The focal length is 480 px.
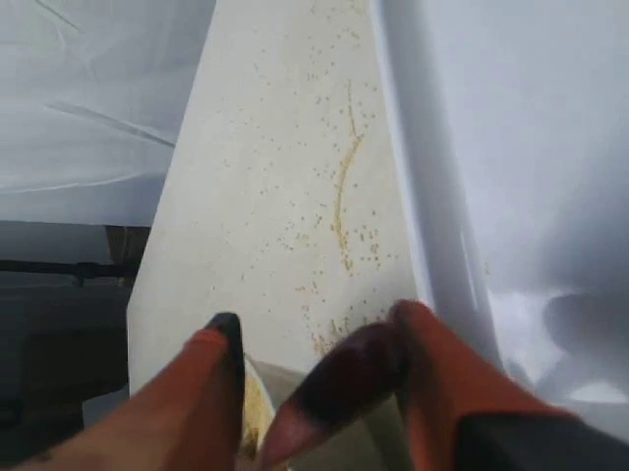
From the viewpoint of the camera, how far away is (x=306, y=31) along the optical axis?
0.861ft

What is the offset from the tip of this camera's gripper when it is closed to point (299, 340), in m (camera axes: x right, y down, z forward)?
(-0.009, 0.032, 0.136)

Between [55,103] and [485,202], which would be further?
[55,103]

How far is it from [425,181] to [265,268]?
157 millimetres

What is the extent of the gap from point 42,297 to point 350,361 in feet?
5.066

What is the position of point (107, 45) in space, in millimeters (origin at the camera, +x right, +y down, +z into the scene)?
(-238, -197, 565)

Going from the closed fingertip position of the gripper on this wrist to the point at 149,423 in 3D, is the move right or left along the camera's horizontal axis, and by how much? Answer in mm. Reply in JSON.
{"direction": "left", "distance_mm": 26}

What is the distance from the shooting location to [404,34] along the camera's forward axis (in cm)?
17.8

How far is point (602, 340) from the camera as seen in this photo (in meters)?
0.115

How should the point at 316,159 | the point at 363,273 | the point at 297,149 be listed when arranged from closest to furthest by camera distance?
the point at 363,273 → the point at 316,159 → the point at 297,149

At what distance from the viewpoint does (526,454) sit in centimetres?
6.0

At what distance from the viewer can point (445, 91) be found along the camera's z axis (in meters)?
0.164

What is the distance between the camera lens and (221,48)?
0.395m

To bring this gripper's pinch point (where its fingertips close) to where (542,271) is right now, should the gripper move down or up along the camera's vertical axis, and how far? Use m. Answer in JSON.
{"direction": "up", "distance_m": 0.019}

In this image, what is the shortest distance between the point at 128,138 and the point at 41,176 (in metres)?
0.135

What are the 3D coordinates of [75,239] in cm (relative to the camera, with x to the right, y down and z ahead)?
(-54.6, 5.5, 112.0)

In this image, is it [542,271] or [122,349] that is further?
[122,349]

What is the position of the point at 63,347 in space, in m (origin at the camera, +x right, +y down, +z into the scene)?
(-0.784, 0.415, 1.533)

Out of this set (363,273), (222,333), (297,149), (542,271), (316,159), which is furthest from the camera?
(297,149)

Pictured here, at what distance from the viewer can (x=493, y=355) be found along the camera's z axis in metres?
0.142

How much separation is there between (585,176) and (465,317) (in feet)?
0.179

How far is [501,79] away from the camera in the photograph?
0.144 meters

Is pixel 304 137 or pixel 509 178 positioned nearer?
pixel 509 178

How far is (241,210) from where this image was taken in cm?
34.2

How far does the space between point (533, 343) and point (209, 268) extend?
0.307 meters

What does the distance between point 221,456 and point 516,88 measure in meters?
0.123

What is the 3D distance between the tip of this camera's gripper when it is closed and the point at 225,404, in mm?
26
